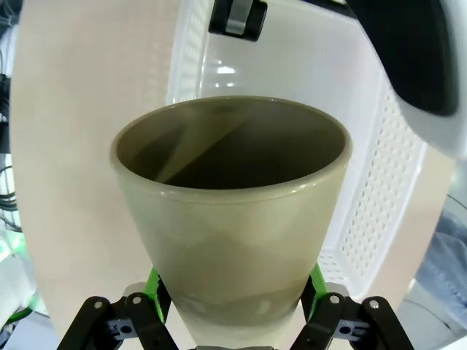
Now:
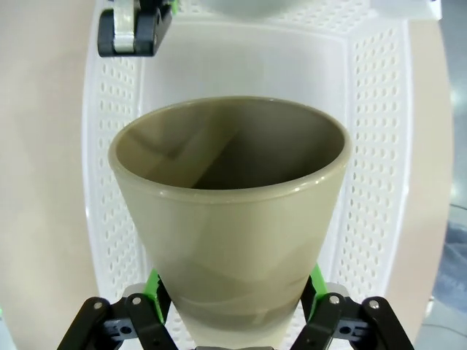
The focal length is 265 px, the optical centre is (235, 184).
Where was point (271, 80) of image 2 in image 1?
[319, 59]
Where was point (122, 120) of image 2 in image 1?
[190, 78]
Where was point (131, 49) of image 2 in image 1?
[241, 33]
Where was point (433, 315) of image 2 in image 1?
[413, 292]
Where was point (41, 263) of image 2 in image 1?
[82, 201]
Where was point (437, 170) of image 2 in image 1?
[442, 161]
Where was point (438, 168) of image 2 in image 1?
[443, 159]
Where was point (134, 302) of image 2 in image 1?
on the gripper
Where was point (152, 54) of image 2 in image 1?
[254, 38]
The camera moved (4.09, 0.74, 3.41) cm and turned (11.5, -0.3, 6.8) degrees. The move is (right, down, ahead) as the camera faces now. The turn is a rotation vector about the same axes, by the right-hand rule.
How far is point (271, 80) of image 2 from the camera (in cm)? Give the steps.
In image 1: (319, 59)
Lens distortion: too large to triangulate
Depth by eye ≈ 21.9 cm
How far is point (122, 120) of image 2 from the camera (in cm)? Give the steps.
In image 1: (190, 78)
Lens distortion: too large to triangulate
Depth by eye ≈ 18.2 cm
